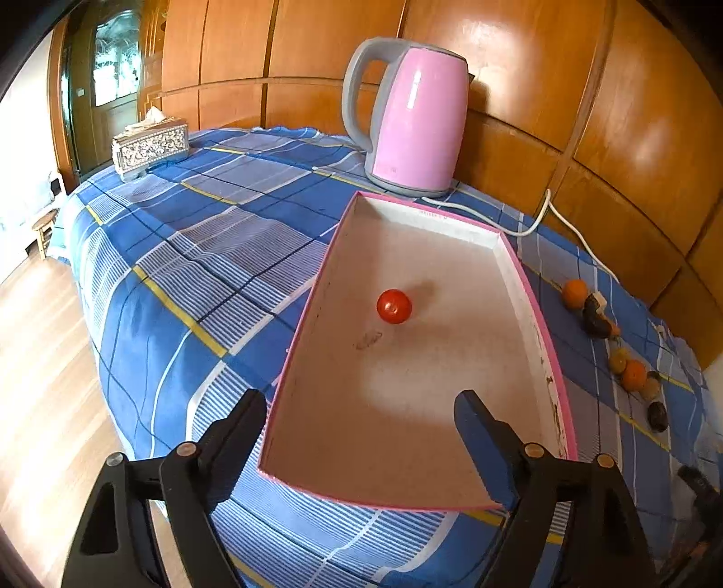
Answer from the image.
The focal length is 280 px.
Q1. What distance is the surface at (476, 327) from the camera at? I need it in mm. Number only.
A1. 221

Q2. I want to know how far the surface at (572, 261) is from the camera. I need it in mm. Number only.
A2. 378

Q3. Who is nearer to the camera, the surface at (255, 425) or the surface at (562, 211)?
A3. surface at (255, 425)

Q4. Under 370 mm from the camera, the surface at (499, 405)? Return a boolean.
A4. true

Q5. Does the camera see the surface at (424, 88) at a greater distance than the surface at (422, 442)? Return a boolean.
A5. true

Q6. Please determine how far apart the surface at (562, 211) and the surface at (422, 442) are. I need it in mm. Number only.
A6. 537

